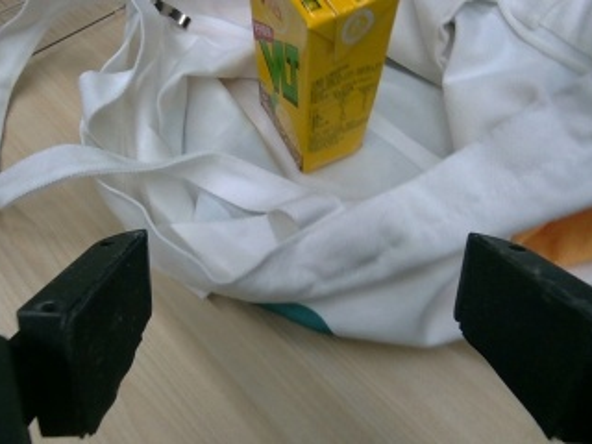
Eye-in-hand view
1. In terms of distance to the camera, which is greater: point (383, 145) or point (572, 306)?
Point (383, 145) is deeper.
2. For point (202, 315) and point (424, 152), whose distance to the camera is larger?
Probably point (424, 152).
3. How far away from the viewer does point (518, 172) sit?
Looks like 170 millimetres.
